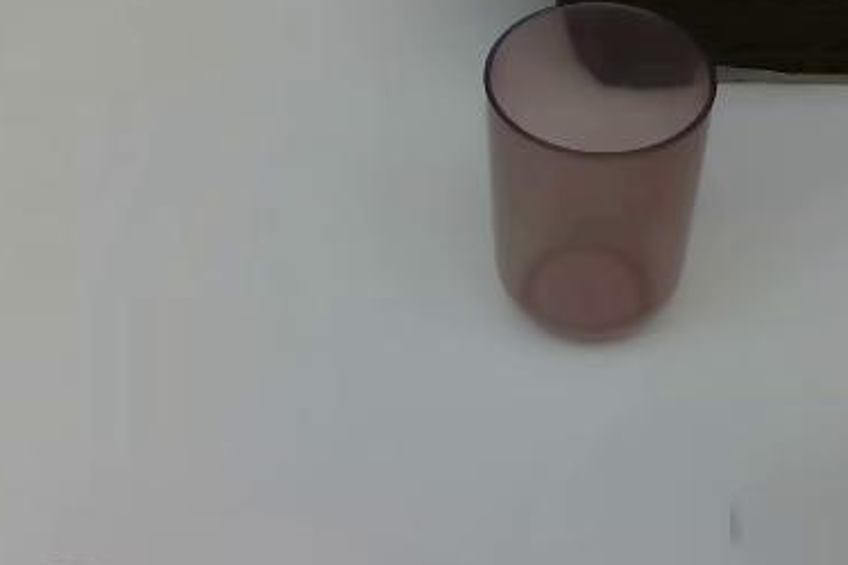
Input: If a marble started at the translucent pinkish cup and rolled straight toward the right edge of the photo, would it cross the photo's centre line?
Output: no
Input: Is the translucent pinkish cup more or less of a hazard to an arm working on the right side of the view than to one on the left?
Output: more
